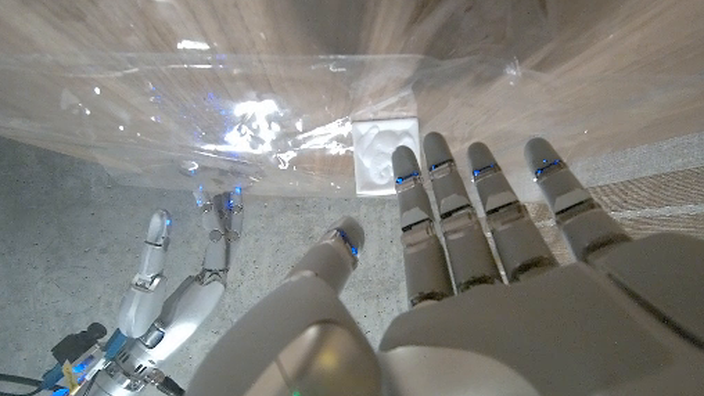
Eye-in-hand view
pixel (516, 51)-pixel (93, 141) closer to camera: Pixel (516, 51).
the crinkled cellophane seen at (248, 119)/pixel (244, 9) farther from lens: The crinkled cellophane seen at (248, 119).
shallower of pixel (227, 87) and pixel (197, 10): Pixel (197, 10).
pixel (197, 10) distance from the crinkled cellophane seen at (248, 119): 11.0cm.
